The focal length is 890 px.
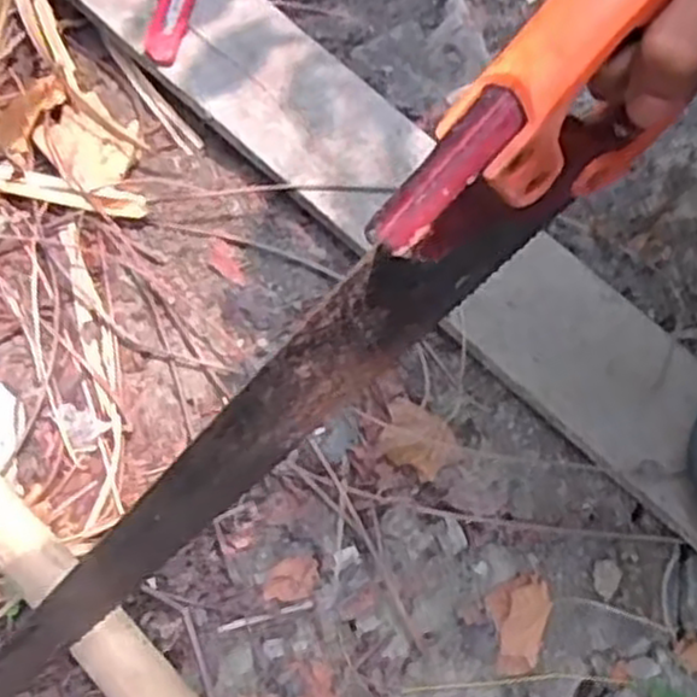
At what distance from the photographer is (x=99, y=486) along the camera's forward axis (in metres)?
0.567

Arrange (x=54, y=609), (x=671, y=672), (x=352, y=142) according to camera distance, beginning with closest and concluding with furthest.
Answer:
(x=54, y=609) < (x=671, y=672) < (x=352, y=142)

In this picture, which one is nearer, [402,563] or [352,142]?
[402,563]

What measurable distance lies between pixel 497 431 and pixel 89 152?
34.0 cm

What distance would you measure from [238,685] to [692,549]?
28.4 cm

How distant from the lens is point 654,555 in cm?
53.2

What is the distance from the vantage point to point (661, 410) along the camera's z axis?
554 millimetres

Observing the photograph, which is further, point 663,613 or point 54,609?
point 663,613

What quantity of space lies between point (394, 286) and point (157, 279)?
11.31 inches

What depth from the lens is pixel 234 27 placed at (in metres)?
0.661

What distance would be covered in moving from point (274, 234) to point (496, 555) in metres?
0.263

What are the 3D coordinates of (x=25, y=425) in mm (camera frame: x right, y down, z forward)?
(-210, 51, 579)

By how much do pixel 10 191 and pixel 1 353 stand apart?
0.117 meters

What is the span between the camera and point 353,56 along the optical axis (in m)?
0.670

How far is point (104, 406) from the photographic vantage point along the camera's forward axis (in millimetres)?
582

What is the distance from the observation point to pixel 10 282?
2.045 ft

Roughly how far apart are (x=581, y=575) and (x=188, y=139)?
400 mm

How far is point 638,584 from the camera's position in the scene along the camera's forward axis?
20.73 inches

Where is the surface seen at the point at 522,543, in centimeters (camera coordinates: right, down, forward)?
(11.0, 12.3, 54.9)

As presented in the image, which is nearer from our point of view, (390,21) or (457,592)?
(457,592)

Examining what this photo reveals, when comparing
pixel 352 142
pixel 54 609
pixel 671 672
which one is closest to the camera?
pixel 54 609

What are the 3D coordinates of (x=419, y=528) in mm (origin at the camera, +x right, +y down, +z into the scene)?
(44, 113, 546)

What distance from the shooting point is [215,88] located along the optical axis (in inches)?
25.01
